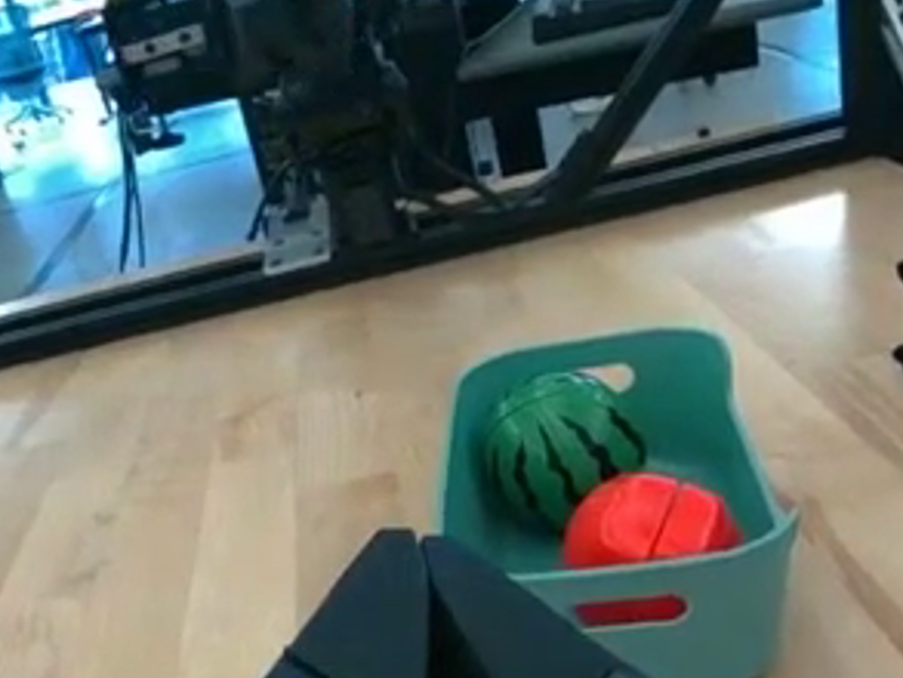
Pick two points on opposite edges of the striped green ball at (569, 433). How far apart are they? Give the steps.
Actual size ~ 5.6 cm
Opposite edges: (496, 493), (616, 396)
Size in pixels = sqrt((616 - 496)**2 + (493 - 396)**2) = 154 px
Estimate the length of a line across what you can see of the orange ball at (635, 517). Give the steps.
Actual size ~ 4.7 cm
Opposite edges: (567, 525), (726, 508)
Size in pixels = sqrt((726 - 567)**2 + (525 - 508)**2) = 160 px
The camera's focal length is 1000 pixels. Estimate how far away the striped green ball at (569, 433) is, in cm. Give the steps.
Distance from the camera = focal length * actual size / size in pixels = 1000 * 5.6 / 154 = 36.4 cm
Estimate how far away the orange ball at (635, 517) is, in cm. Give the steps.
Distance from the camera = focal length * actual size / size in pixels = 1000 * 4.7 / 160 = 29.4 cm
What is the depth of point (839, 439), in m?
0.401
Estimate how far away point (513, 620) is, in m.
0.084
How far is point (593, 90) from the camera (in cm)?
103.9
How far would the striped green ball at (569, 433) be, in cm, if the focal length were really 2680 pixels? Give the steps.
Distance from the camera = focal length * actual size / size in pixels = 2680 * 5.6 / 154 = 97.5 cm
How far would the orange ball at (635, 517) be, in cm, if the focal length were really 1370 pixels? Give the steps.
Distance from the camera = focal length * actual size / size in pixels = 1370 * 4.7 / 160 = 40.2 cm
